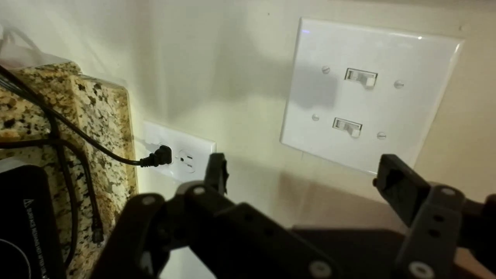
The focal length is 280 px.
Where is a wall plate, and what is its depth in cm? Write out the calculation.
Pixel: (388, 101)
Opposite edges: (291, 85), (436, 109)
Size in the image = √((436 − 291)² + (109 − 85)²) = 147 px
Real size ≈ 12.2 cm
Distance from the camera = focal length × real size / size in the image = 280 × 12.2 / 147 = 23.2 cm
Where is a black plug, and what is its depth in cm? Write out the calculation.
Pixel: (159, 158)
Opposite edges: (140, 159), (171, 153)
Size in the image = √((171 − 140)² + (159 − 153)²) = 32 px
Real size ≈ 4.4 cm
Distance from the camera = focal length × real size / size in the image = 280 × 4.4 / 32 = 38.5 cm
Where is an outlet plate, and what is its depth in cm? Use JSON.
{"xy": [193, 148], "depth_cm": 37.6}
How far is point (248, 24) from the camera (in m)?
0.278
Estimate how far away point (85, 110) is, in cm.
43.8
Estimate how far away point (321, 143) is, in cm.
28.1
